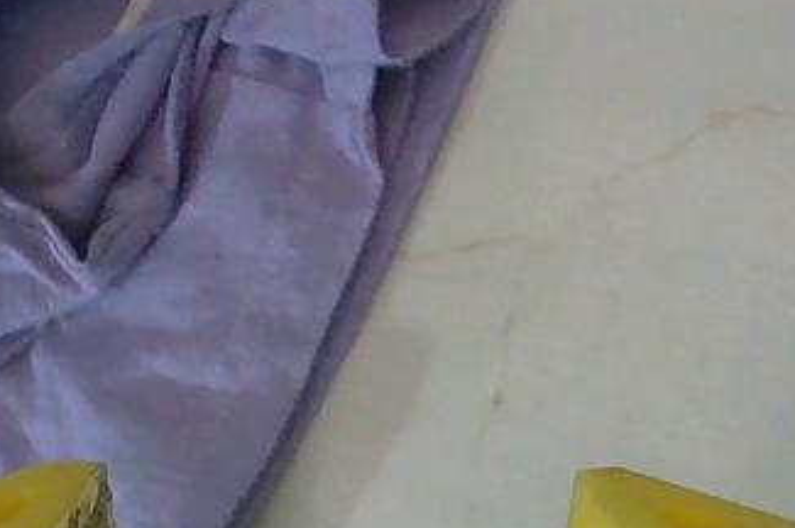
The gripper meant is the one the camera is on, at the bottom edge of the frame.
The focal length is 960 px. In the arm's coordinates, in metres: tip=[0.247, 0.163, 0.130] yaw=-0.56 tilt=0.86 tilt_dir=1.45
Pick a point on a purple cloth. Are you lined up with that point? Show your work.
Purple cloth: pixel (42, 165)
Spot straight below the gripper: (593, 482)
Gap right in the image ~ -0.135 m
Gap up in the image ~ 0.080 m
Image right, in the arm's axes = (cos(yaw), sin(yaw)) = (cos(-0.56), sin(-0.56)) = (0.847, -0.531)
Image up, in the arm's axes = (-sin(yaw), cos(yaw)) = (0.531, 0.847)
Move = gap right * image right + gap up * image up = -0.135 * (0.847, -0.531) + 0.080 * (0.531, 0.847) = (-0.072, 0.139) m
Goal = tip + move = (0.247, 0.163) + (-0.072, 0.139) = (0.175, 0.302) m
Length of the move = sqrt((-0.072)**2 + 0.139**2) = 0.157 m
Lined up (within 0.02 m)? 0.157 >= 0.02, so no
